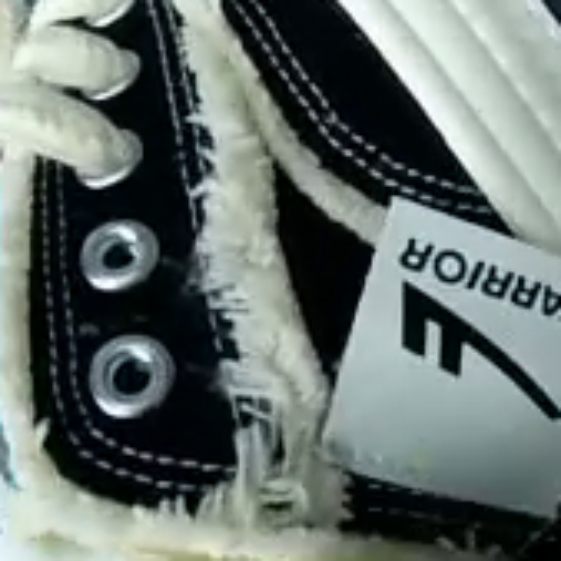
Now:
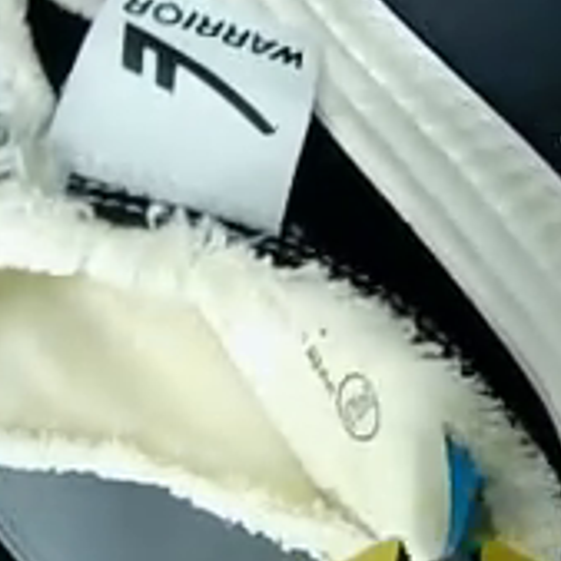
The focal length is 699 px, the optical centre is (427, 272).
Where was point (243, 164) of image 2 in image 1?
[528, 450]
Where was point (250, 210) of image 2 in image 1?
[535, 495]
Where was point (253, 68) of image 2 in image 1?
[543, 332]
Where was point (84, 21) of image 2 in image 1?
[346, 242]
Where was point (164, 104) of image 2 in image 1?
[448, 388]
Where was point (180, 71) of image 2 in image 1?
[467, 349]
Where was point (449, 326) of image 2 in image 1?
out of view
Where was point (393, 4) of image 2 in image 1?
out of view
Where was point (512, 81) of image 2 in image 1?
out of view
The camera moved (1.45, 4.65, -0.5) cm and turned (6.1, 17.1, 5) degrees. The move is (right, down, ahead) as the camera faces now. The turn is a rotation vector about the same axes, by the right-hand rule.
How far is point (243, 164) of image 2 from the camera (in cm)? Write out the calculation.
Match in image 1: (528, 450)
Lens distortion: small
Corrected for the turn = (528, 450) rotated by (-6.1, -17.1, -5) degrees = (337, 531)
Shift in y = 531 - 164 = 367 px
Pixels from centre = 531 - 272 = 259 px
Depth = (focal length * move down - pixels from centre * move ahead) / shift = (699 * 4.65 - 259 * (-0.5)) / 367 = (3250.35 - (-129.5)) / 367 = 3379.85 / 367 = 9.2 cm
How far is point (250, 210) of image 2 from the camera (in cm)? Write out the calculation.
Match in image 1: (535, 495)
Lens distortion: too large to triangulate
Depth: about 9.0 cm
